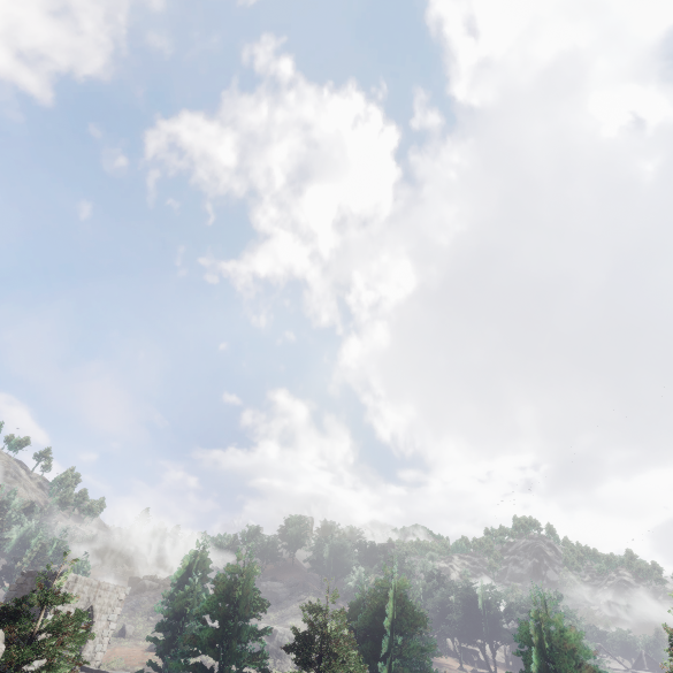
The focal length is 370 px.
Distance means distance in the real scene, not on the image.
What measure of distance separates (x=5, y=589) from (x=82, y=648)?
134 feet

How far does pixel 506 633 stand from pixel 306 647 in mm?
58649

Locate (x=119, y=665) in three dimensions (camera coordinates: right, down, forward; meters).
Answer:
(-23.67, 35.95, 40.96)

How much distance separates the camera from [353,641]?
62.6 ft

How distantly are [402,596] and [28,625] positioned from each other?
882 inches

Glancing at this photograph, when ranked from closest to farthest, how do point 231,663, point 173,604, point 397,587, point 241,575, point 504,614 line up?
point 231,663, point 241,575, point 397,587, point 173,604, point 504,614

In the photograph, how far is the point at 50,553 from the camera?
60641 mm

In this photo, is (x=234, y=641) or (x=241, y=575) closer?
(x=234, y=641)

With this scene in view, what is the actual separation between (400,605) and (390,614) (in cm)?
159

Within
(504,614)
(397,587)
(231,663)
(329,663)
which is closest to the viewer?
(329,663)

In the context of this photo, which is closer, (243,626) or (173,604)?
(243,626)

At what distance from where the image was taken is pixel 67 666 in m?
13.7

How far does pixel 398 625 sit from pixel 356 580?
55.4 m

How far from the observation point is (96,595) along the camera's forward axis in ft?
86.7

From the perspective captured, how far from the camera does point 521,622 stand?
23.1 m

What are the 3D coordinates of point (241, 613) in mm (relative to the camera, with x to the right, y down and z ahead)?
(-5973, 17417, 23463)

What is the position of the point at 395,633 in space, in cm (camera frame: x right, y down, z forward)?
(403, 2049, 2584)

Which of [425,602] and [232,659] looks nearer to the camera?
[232,659]

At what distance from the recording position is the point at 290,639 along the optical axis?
163ft

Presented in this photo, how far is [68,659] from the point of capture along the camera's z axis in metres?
13.8

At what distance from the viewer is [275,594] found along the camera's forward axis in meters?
81.1

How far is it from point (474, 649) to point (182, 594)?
69.4m

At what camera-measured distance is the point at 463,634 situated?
60.7 m
